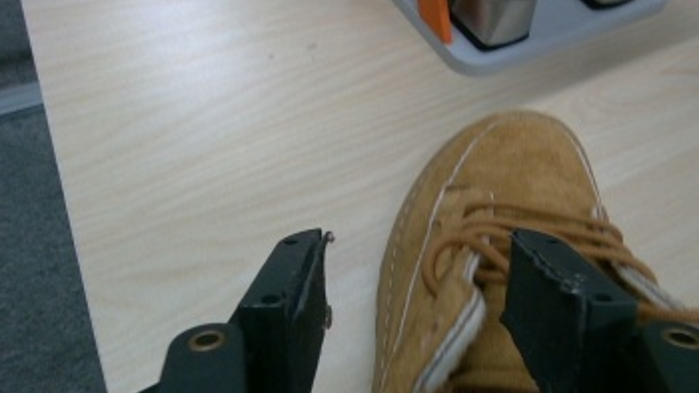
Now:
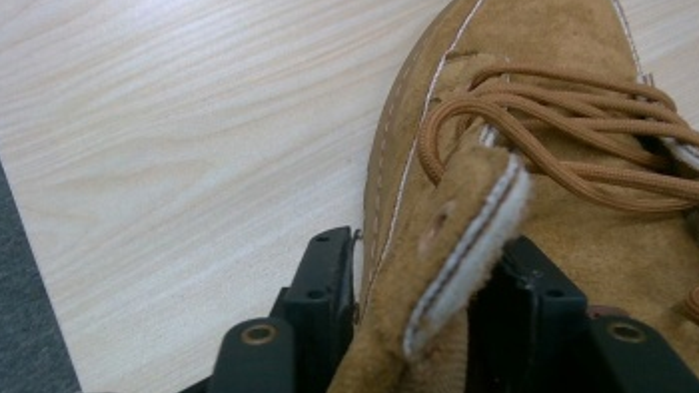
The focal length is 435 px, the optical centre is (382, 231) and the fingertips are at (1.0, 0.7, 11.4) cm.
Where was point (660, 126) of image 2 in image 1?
[608, 252]
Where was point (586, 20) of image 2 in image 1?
[553, 163]
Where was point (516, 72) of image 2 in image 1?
[498, 206]
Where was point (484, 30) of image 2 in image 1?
[475, 169]
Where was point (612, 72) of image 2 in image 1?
[573, 205]
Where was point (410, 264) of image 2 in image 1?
[415, 356]
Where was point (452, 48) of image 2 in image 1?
[450, 182]
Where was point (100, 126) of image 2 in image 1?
[160, 229]
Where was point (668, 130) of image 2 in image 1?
[614, 255]
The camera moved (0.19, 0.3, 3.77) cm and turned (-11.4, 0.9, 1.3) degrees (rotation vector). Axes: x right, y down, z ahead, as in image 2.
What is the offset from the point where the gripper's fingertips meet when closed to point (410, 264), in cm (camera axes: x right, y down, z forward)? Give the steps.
In image 1: (415, 356)
Lens distortion: small
Corrected for the turn = (415, 356) rotated by (11.4, -0.9, -1.3) degrees = (409, 266)
Shift in y = 266 - 264 = 2 px, too small to triangulate
Estimated depth ≈ 7.0 cm
Right of the camera = (x - centre x) × depth / focal length = (410 - 382) × 7.0 / 435 = 0.5 cm
Down from the camera = (y - centre y) × depth / focal length = (264 - 231) × 7.0 / 435 = 0.5 cm
Offset = (right, down, depth) - fingertips = (0.5, 0.5, 7.0) - (1.0, 0.7, 11.4) = (-0.5, -0.2, -4.4) cm
Between the fingers? maybe
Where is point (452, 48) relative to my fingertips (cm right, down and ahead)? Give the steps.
In image 1: (450, 182)
Lens distortion: small
Corrected for the turn = (450, 182) rotated by (11.4, -0.9, -1.3) degrees = (444, 90)
Shift in y = 90 - 48 = 42 px
Pixels from centre = 90 - 231 = -141 px
Depth = (focal length × move down - pixels from centre × move ahead) / shift = (435 × 0.3 - (-141) × 3.77) / 42 = (130.5 - (-531.57)) / 42 = 662.07 / 42 = 15.8 cm
Right of the camera = (x - centre x) × depth / focal length = (452 - 382) × 15.8 / 435 = 2.5 cm
Down from the camera = (y - centre y) × depth / focal length = (48 - 231) × 15.8 / 435 = -6.6 cm
Offset = (right, down, depth) - fingertips = (2.5, -6.6, 15.8) - (1.0, 0.7, 11.4) = (1.5, -7.3, 4.4) cm
Between the fingers? no
